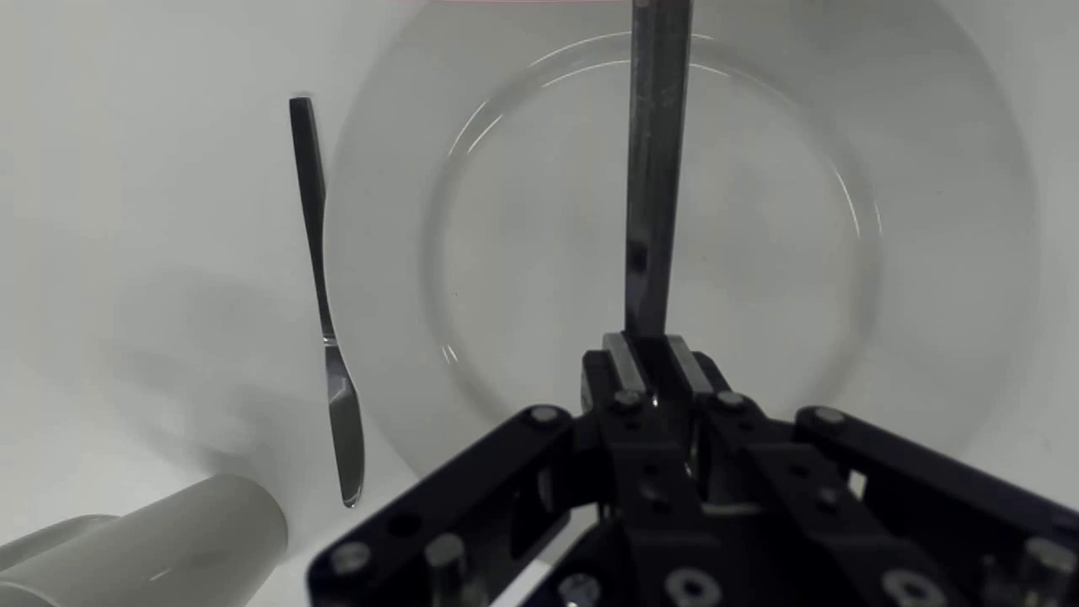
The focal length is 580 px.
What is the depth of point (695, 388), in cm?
13.4
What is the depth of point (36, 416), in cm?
34.9
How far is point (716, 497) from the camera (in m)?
0.118
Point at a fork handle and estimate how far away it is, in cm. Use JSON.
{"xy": [657, 152], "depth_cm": 15.5}
